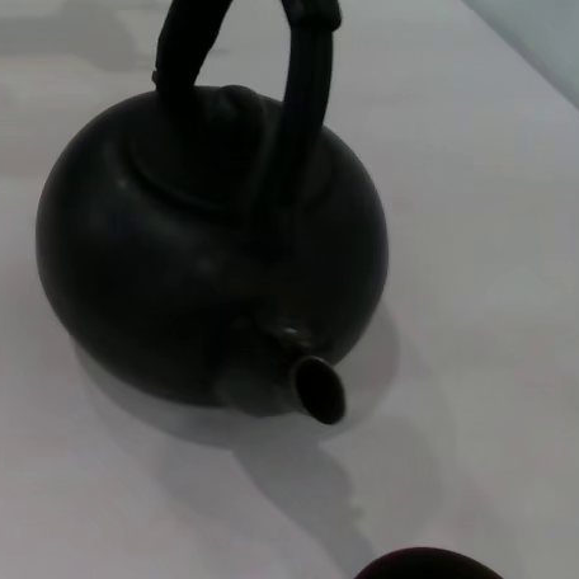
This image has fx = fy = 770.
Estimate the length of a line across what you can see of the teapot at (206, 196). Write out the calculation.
True size ≈ 11.7 cm
Opposite edges: (41, 196), (377, 196)
Size in pixels = 377 - 41 = 336 px
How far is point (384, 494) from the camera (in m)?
0.273
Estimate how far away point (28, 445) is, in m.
0.266
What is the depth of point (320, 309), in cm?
24.1
